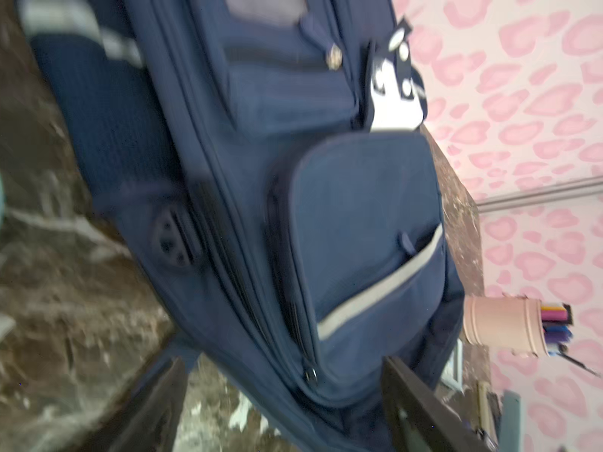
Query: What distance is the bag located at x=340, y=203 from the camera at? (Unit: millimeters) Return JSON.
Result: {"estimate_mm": 179}
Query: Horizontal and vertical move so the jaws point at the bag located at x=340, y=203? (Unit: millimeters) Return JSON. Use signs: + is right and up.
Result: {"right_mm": 44, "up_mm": 20}
